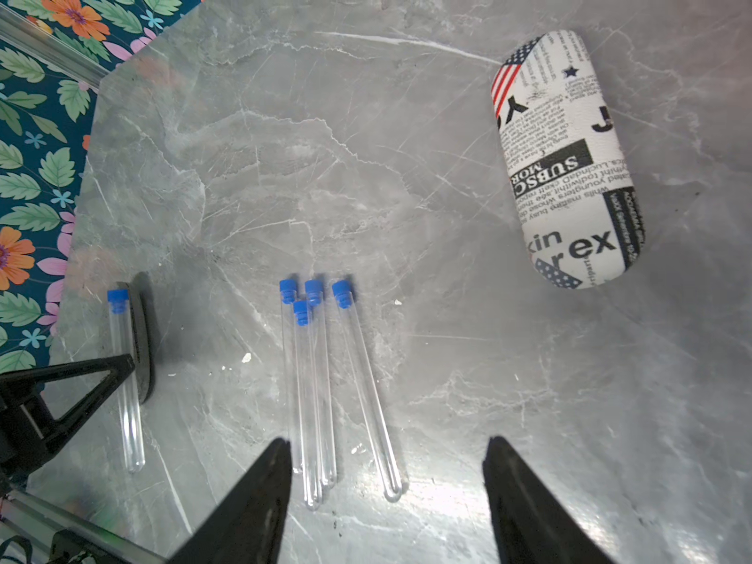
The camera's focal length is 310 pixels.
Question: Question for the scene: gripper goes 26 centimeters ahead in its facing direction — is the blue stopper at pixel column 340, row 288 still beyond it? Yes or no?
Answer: No.

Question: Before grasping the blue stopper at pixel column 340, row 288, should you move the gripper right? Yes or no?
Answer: No.

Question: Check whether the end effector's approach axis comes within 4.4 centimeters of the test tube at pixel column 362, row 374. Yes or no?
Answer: No.

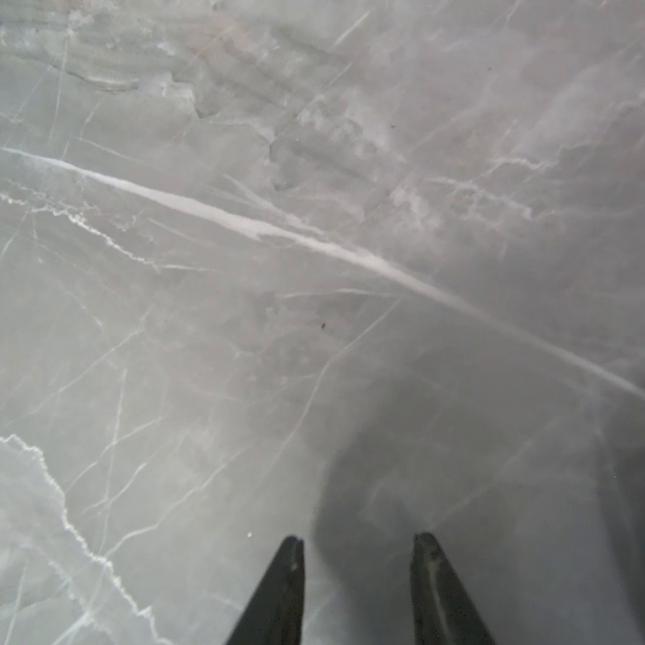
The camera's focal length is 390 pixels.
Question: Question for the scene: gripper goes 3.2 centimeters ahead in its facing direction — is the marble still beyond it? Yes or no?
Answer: Yes.

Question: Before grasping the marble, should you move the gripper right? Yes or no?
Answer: No.

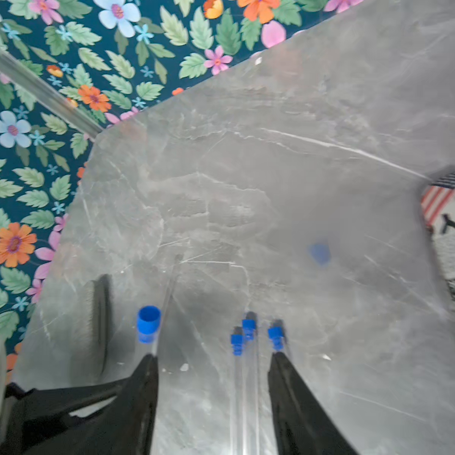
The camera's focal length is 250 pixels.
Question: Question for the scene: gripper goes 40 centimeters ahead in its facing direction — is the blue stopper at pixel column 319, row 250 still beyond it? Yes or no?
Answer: No.

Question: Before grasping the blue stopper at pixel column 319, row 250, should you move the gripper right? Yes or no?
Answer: Yes.

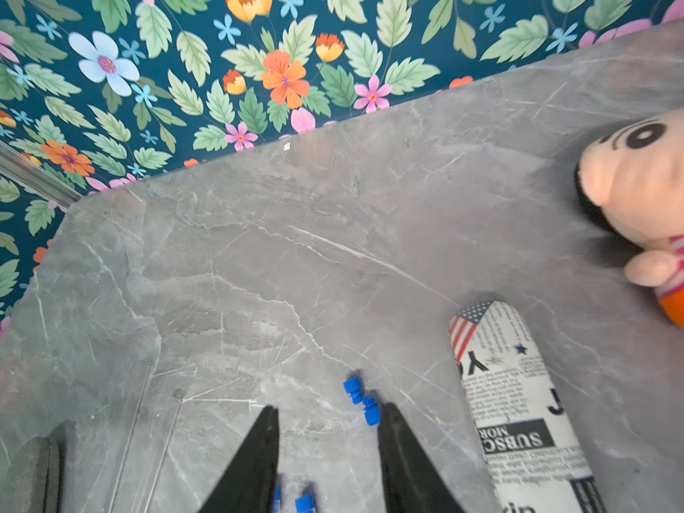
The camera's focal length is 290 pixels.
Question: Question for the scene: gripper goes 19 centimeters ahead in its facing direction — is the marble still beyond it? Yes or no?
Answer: Yes.

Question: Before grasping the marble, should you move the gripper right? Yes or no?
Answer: No.

